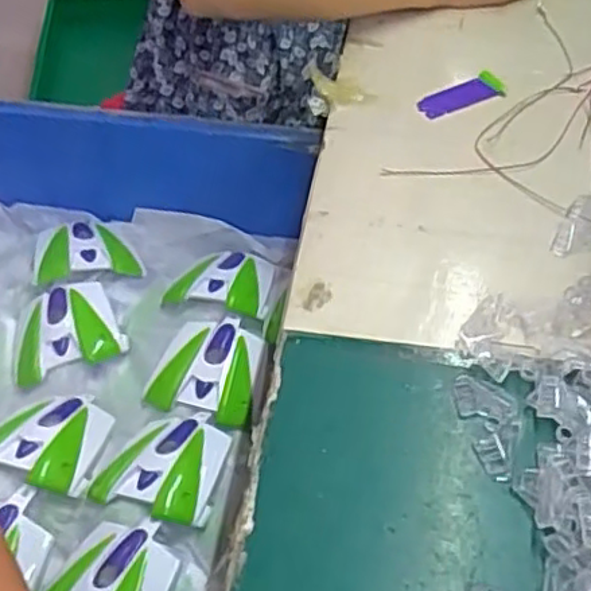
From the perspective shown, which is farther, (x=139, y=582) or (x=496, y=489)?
(x=139, y=582)

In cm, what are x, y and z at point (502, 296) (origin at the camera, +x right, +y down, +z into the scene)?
(12.9, 0.1, 48.0)

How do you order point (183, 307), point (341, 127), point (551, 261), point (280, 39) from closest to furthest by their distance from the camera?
point (551, 261) → point (341, 127) → point (183, 307) → point (280, 39)

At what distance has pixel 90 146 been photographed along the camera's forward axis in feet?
2.514

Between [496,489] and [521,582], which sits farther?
[496,489]

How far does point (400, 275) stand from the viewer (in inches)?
20.03

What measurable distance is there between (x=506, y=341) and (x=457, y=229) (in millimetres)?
110

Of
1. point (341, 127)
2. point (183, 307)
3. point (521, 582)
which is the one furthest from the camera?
point (183, 307)

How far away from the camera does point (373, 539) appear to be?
0.385m

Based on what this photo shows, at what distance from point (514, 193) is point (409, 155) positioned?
0.085 m

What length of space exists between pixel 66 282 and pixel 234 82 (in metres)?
0.260

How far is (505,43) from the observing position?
72.2cm

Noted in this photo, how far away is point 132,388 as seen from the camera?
68.6 centimetres

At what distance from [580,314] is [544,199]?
0.116 metres

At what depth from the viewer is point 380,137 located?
0.612 metres

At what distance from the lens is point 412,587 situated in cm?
36.8

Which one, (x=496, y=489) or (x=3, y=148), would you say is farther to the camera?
(x=3, y=148)

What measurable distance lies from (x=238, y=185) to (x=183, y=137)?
0.065m

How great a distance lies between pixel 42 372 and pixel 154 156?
22.1 cm

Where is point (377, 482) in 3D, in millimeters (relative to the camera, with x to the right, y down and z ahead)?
(43, 97, 406)

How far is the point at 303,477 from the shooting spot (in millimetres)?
410

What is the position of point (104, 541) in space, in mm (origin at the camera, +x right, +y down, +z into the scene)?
(-131, 171, 562)

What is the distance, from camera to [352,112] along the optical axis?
0.633 m
